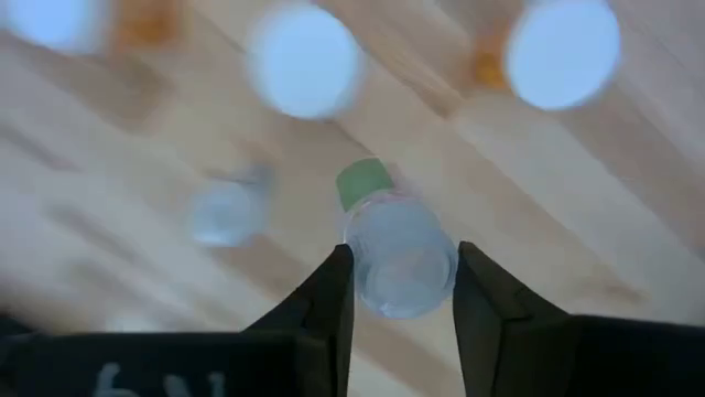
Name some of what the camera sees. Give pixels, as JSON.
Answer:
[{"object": "clear bottle", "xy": [399, 259]}]

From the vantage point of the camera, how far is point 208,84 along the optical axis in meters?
0.222

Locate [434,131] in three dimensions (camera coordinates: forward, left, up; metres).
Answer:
(0.229, -0.049, 0.044)

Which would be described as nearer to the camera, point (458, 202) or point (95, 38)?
point (95, 38)

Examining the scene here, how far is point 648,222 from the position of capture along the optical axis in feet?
0.812

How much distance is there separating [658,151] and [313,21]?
9.12 inches

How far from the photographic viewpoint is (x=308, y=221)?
254 millimetres

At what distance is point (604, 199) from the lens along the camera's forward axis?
0.242m

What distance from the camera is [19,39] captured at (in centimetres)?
21.6

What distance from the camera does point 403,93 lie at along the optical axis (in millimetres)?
221

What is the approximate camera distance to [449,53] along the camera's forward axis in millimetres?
212

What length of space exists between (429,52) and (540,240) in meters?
0.152

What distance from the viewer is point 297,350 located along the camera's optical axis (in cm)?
4.2

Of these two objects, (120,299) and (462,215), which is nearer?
(462,215)

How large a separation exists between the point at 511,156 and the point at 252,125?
169 millimetres

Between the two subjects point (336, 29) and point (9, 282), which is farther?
point (9, 282)

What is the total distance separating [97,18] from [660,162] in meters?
0.322

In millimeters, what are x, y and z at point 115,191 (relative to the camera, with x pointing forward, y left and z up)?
(249, 170, 7)
